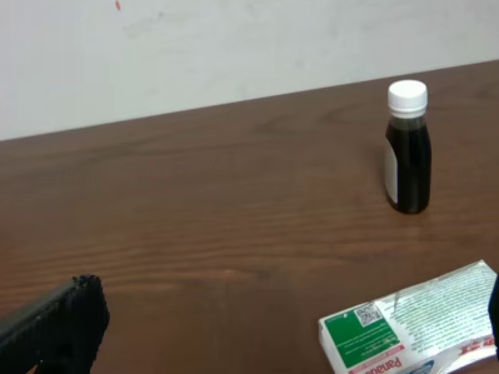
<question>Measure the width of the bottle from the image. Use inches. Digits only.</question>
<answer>1.4</answer>
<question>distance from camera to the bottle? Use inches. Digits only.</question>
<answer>13.0</answer>
